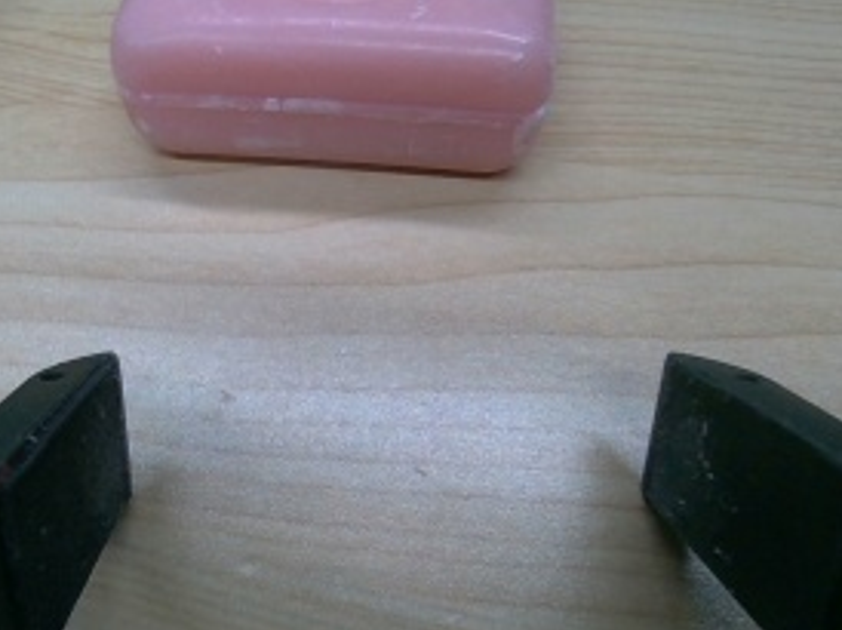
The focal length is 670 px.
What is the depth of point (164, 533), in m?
0.10
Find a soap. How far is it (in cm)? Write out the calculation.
Pixel: (401, 81)
Edges: (118, 86), (551, 86)
Size in the image = 551 - 118 = 433 px
Actual size ~ 7.4 cm
Distance from the camera = focal length * actual size / size in the image = 670 * 7.4 / 433 = 11.5 cm
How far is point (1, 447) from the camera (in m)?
0.07
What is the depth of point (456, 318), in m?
0.12
